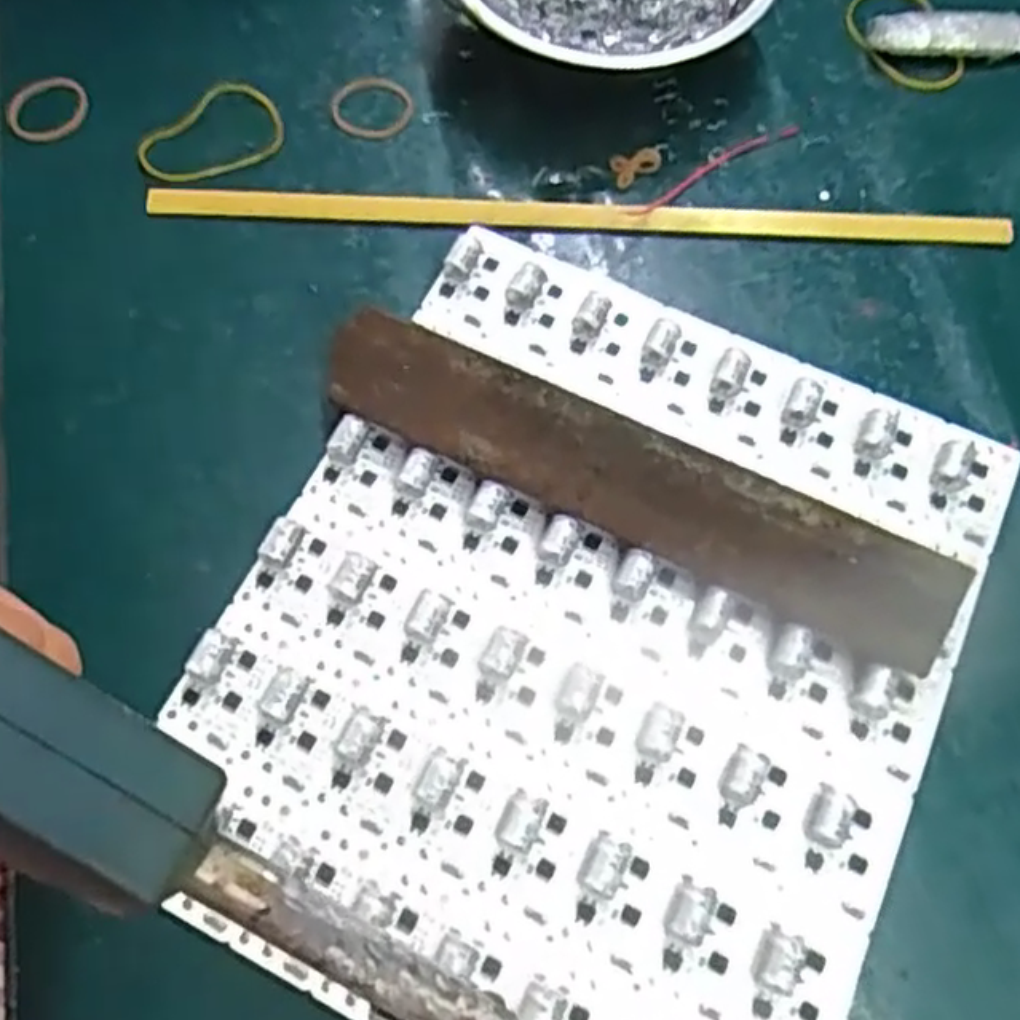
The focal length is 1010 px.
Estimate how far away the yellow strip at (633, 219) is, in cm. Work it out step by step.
Edge pixels: (143, 203), (1015, 235)
Physical size ≈ 32.0 cm
Size in pixels = √((1015 − 143)² + (235 − 203)²) = 873 px
Distance = focal length × physical size ÷ size in pixels = 1010 × 32.0 ÷ 873 = 37.0 cm
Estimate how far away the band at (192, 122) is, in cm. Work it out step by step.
Edge pixels: (141, 172), (276, 104)
Physical size ≈ 5.8 cm
Size in pixels = √((276 − 141)² + (172 − 104)²) = 151 px
Distance = focal length × physical size ÷ size in pixels = 1010 × 5.8 ÷ 151 = 38.8 cm
